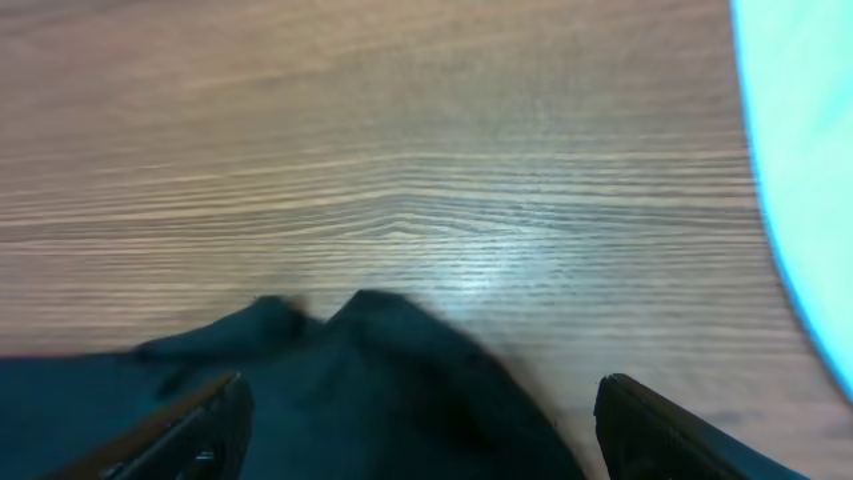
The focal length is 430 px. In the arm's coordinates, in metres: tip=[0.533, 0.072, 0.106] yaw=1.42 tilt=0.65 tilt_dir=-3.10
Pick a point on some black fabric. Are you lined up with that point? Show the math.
Black fabric: pixel (389, 402)
Spot straight below the gripper: (458, 363)
Error right in the image: about -0.032 m
Error up in the image: about -0.017 m
Image right, in the arm's axes = (cos(yaw), sin(yaw)) = (cos(1.42), sin(1.42)) = (0.150, 0.989)
Image up, in the arm's axes = (-sin(yaw), cos(yaw)) = (-0.989, 0.150)
Move = error right * image right + error up * image up = -0.032 * (0.150, 0.989) + (-0.017) * (-0.989, 0.150) = (0.012, -0.034) m
New position = tip + move = (0.533, 0.072) + (0.012, -0.034) = (0.545, 0.038) m
Distance to move = sqrt(0.012^2 + (-0.034)^2) = 0.036 m
Lined up (within 0.02 m)? 0.036 >= 0.02, so no
